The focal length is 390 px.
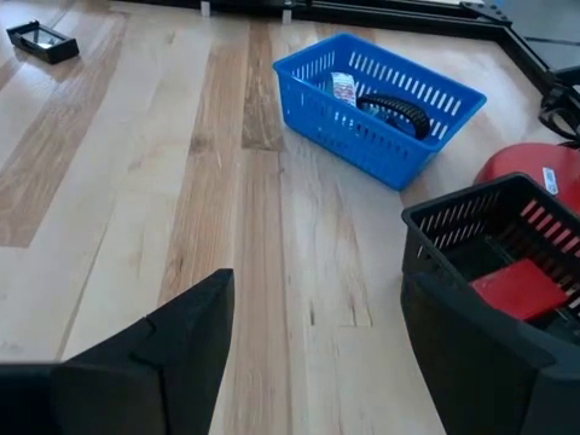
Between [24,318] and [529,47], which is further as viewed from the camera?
[529,47]

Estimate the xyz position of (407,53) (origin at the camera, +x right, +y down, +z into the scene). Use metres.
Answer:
(0.153, -0.213, 0.514)

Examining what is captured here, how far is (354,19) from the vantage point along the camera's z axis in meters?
0.550

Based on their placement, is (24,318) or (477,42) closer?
(24,318)

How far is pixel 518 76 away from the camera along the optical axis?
20.05 inches

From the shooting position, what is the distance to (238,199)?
29.9 centimetres

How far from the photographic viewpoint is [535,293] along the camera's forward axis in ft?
0.824

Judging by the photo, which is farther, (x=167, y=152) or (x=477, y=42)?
(x=477, y=42)

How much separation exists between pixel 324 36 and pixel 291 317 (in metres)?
0.409

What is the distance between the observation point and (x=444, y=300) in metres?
0.085

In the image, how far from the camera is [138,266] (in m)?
0.248

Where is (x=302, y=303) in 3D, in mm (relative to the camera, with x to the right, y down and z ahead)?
(8, 54, 246)

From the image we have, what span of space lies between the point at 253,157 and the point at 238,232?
8.4 centimetres

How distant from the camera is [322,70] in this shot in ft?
1.259

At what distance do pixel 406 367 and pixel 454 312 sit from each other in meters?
0.165

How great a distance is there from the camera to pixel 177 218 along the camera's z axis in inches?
10.98

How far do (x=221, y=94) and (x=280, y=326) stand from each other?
0.254m
